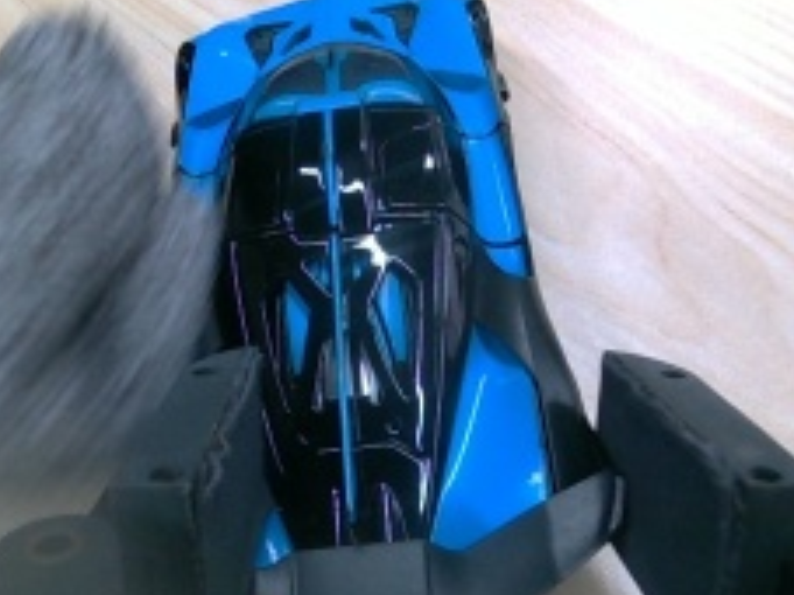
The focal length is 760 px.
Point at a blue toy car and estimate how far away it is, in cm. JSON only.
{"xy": [442, 481], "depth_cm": 10.5}
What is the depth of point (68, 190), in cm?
11.2
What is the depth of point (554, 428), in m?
0.089
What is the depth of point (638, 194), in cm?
15.9
